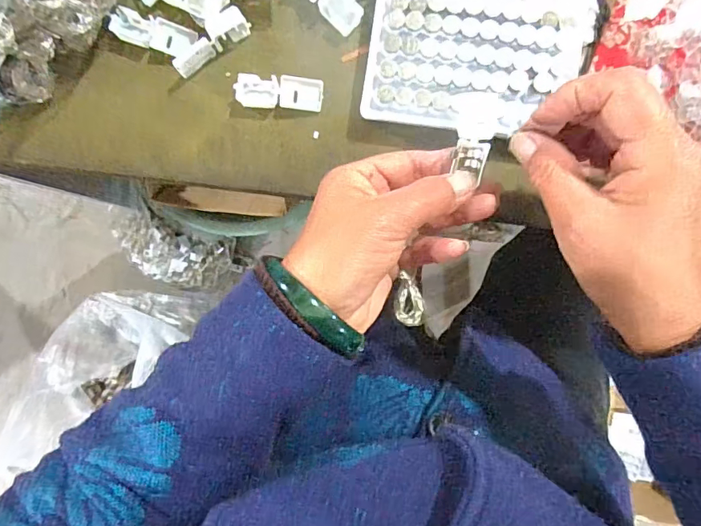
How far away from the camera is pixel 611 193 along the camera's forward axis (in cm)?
21.8

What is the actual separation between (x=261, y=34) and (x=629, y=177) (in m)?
0.24

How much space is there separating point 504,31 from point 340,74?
0.344 feet

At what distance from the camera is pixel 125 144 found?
1.045 ft

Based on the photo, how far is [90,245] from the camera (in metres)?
1.02

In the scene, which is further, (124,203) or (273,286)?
(124,203)

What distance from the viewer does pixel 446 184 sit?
0.829 ft

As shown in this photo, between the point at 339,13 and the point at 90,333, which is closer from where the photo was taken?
the point at 339,13

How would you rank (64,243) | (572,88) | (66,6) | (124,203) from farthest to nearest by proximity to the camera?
1. (64,243)
2. (124,203)
3. (66,6)
4. (572,88)

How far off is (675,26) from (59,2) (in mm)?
374

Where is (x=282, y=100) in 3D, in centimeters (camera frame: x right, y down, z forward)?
(-4.4, -10.5, 30.8)

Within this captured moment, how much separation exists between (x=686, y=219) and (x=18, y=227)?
46.89 inches

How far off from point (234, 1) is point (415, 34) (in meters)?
0.12

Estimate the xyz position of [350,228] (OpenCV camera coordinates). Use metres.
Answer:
(0.000, -0.018, 0.241)

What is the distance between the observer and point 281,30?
31.7cm

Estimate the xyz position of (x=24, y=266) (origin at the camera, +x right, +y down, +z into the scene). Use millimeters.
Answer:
(-709, 8, 1033)

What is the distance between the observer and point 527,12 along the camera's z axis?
291 mm

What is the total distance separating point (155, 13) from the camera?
31.0 cm

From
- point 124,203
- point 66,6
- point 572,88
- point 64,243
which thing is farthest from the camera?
point 64,243

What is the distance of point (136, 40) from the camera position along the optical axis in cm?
30.9

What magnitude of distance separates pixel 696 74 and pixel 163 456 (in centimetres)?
37.8

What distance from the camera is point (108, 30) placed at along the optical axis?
306 millimetres
